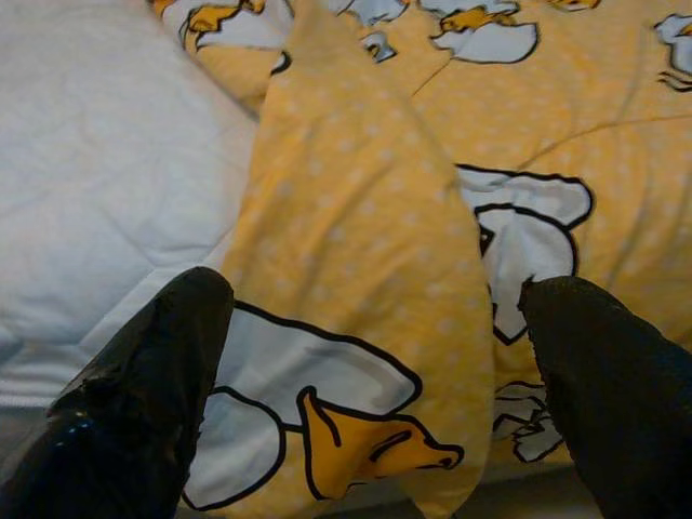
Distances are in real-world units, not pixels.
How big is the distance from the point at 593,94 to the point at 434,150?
218mm

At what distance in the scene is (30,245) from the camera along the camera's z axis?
1.106 ft

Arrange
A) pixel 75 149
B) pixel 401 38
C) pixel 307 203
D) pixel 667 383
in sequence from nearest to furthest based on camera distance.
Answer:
1. pixel 667 383
2. pixel 307 203
3. pixel 75 149
4. pixel 401 38

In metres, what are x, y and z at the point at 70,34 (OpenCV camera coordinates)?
(-0.383, -0.310, 0.608)

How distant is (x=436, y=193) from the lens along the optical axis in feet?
1.023

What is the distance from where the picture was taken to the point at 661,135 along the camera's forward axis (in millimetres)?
387

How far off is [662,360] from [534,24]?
600 millimetres

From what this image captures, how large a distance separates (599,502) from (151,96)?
0.518 metres

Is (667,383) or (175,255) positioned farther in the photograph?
(175,255)

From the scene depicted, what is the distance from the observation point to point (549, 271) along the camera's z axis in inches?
13.61

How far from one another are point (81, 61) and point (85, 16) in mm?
175

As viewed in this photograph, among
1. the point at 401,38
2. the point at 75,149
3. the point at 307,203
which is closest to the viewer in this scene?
the point at 307,203

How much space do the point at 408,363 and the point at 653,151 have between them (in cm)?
28.6

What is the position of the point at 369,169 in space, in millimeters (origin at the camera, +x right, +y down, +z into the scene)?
(18, -63, 316)

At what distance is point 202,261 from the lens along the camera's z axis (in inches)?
13.48

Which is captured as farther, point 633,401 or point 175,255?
point 175,255

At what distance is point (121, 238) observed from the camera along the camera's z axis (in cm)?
34.5

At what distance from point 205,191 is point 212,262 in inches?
2.57

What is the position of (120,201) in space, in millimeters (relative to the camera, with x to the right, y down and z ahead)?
(-186, -45, 362)

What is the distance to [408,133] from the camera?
13.11 inches

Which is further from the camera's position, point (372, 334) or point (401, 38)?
point (401, 38)

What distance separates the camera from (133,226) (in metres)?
0.350

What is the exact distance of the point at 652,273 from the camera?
355mm
